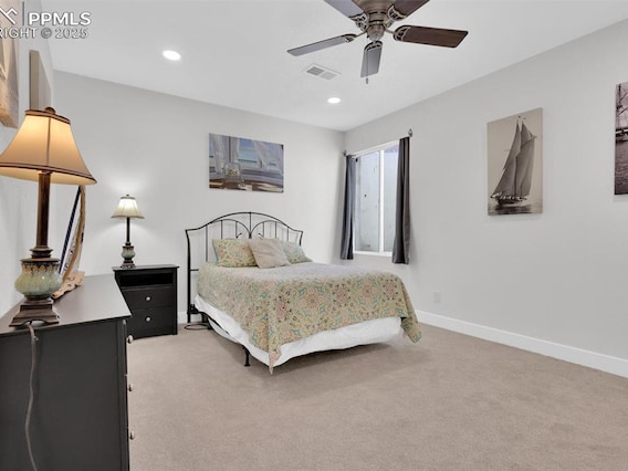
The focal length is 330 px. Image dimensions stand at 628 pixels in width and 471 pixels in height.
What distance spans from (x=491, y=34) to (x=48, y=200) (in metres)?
3.24

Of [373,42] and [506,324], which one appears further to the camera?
[506,324]

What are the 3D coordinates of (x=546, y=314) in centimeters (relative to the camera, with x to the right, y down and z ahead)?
(210, 71, 303)

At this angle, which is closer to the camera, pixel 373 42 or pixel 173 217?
pixel 373 42

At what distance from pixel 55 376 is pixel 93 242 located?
114 inches

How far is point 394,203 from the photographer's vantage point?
15.5ft

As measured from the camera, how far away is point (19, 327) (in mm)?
1019

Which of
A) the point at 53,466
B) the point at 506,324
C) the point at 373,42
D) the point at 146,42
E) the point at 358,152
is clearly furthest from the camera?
the point at 358,152

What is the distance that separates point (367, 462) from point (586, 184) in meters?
2.79

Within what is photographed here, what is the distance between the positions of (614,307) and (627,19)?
7.29 ft

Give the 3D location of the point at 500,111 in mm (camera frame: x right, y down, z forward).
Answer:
(1876, -1255, 3372)

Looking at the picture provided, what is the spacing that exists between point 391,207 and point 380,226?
33 centimetres

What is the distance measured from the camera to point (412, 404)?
2.11 meters

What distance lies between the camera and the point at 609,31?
2666mm

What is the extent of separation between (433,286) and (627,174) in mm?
2034

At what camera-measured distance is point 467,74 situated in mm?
3439

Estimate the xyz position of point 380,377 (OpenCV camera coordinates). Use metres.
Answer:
(0.50, 1.07, 2.49)

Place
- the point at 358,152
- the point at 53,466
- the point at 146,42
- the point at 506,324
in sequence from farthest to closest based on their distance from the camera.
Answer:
the point at 358,152 > the point at 506,324 > the point at 146,42 > the point at 53,466

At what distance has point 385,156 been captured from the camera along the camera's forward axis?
487 centimetres

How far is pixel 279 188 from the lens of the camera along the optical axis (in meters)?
4.67

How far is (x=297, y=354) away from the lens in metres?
2.54

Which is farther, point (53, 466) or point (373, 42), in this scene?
point (373, 42)

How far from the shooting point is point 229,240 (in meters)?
3.85
